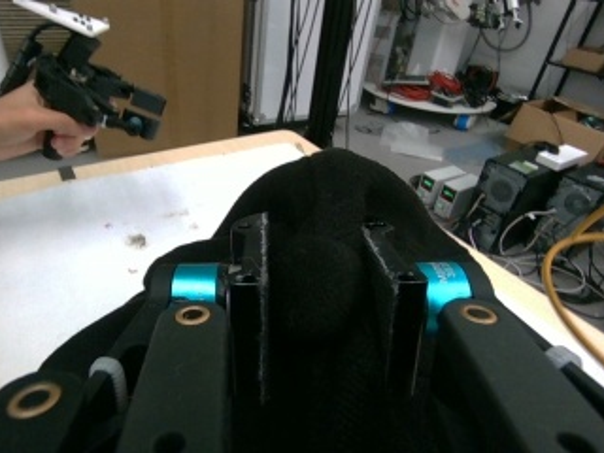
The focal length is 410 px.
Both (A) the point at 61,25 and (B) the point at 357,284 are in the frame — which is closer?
(B) the point at 357,284

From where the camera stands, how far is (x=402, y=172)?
7.276ft

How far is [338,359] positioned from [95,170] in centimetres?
63.5

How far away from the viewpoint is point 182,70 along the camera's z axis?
6.028ft

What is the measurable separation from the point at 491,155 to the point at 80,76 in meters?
2.539

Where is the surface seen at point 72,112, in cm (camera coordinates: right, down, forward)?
(-23.4, -11.7, 39.8)

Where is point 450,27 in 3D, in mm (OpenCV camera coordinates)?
(977, -1326, 2807)

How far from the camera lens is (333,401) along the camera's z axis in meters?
0.085

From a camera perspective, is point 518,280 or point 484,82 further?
point 484,82

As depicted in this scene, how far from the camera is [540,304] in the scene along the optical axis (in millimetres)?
494

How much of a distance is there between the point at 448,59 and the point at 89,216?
9.820ft

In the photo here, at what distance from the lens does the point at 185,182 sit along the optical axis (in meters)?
0.615

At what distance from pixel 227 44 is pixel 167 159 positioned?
139.1 cm

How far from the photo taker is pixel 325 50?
4.613 ft

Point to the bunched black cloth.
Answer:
(319, 199)

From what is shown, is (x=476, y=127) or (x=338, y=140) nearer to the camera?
(x=338, y=140)

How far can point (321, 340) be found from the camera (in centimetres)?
8.8

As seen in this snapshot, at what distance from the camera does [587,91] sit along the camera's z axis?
2.854 meters
